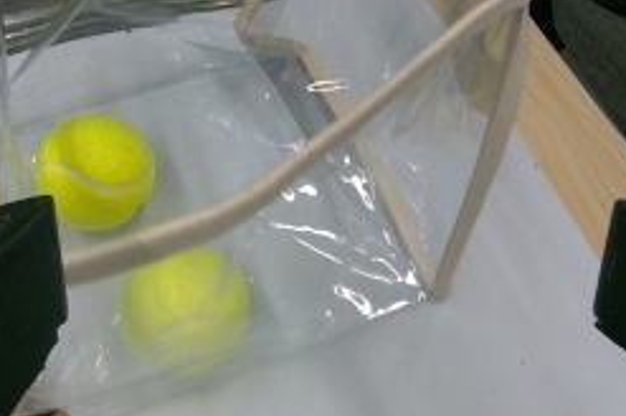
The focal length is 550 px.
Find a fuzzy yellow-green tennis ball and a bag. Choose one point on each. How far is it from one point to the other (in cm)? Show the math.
Fuzzy yellow-green tennis ball: at (95, 168), depth ≈ 29.8 cm
Bag: at (133, 29), depth ≈ 40.7 cm
Offset in the image plane ≈ 10.6 cm
Depth offset = 40.7 - 29.8 = 10.9 cm
Straight-line distance = √(offset in the image plane² + depth offset²) = √(10.6² + 10.9²) = 15.2 cm
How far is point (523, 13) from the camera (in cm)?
19.4
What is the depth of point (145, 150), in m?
0.318
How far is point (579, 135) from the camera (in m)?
0.435
